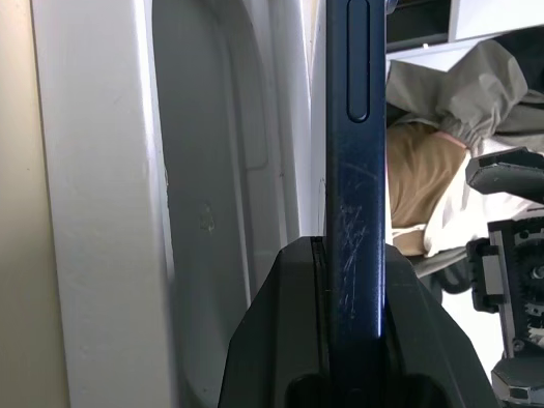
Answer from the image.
Q: Where along the depth axis is point (21, 367), counting from the camera?
A: about 76mm
Q: Of point (7, 321) and point (500, 318), is the latter farther from the camera?
A: yes
Q: Where along the depth axis is point (430, 108), counting from the camera?
A: about 852mm
Q: dist point (500, 318) to point (7, 321)?
A: about 194mm
Q: How far apart, point to point, are point (63, 161) and point (430, 108)?
A: about 881mm
Q: Is point (63, 161) nearer to the camera than point (467, 138), or the other way round?
A: point (63, 161)
Q: Quick one: depth of point (338, 94)?
A: about 63mm
